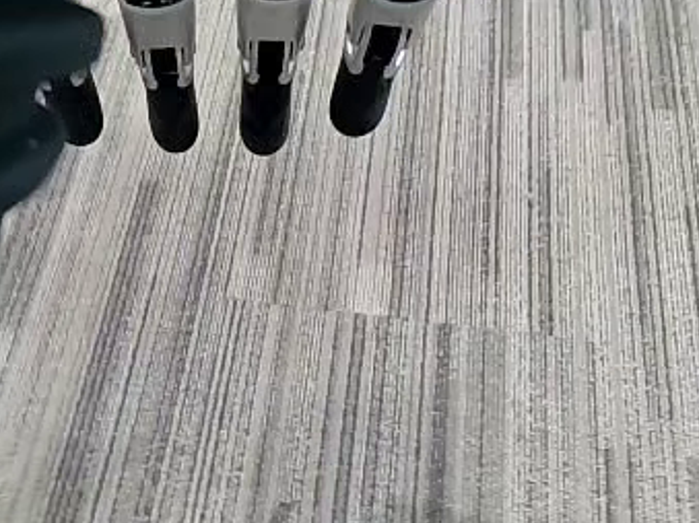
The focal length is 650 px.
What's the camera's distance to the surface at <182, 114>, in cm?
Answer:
Looks like 19.4 cm.
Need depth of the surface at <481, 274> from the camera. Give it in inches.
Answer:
It's roughly 21.9 in from the lens.
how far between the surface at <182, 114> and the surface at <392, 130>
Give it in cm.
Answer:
Around 44.6 cm.
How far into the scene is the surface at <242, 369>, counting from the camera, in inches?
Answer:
Roughly 19.3 in.
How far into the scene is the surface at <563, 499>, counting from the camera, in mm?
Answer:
It's roughly 481 mm from the lens.
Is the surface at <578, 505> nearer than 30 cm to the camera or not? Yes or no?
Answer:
no
